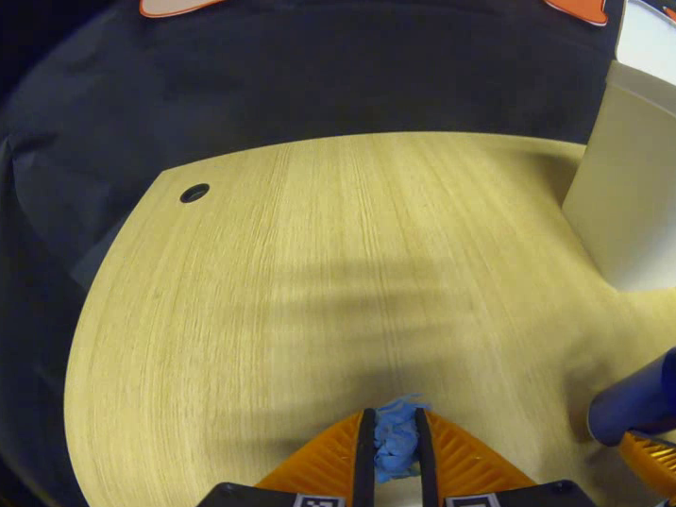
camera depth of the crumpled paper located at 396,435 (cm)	10.3
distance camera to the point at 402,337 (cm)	19.1
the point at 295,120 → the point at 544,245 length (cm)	33.8
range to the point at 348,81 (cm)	31.3
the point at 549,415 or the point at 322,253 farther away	point at 322,253
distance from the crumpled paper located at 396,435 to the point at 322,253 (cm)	17.5
